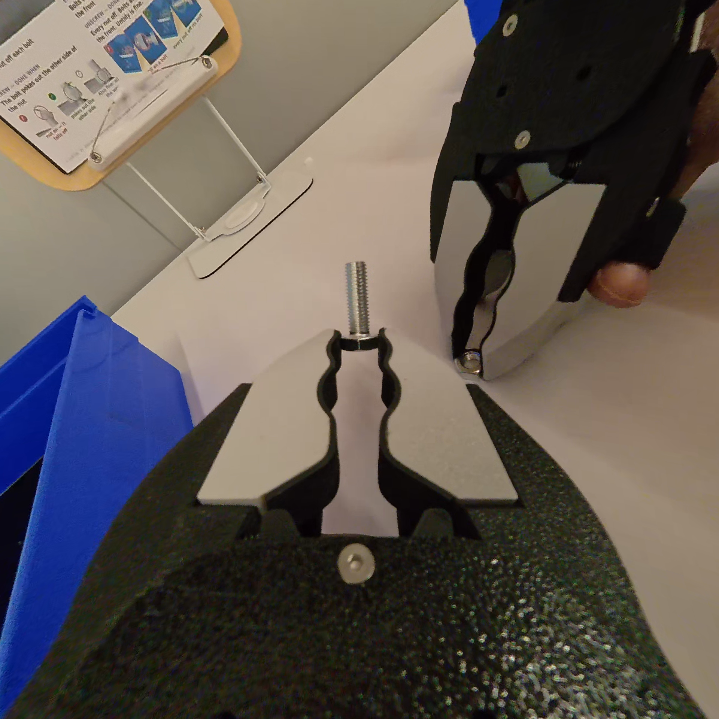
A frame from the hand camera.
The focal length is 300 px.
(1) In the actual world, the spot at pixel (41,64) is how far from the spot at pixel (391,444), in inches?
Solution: 22.9 in.
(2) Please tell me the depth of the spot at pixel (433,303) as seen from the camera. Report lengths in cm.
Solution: 21.2 cm.
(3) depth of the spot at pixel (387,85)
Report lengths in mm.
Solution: 531 mm.
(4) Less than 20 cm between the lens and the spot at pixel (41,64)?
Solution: No.
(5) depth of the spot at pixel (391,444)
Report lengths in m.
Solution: 0.075 m.
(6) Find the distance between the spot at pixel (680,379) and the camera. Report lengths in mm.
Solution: 127 mm.
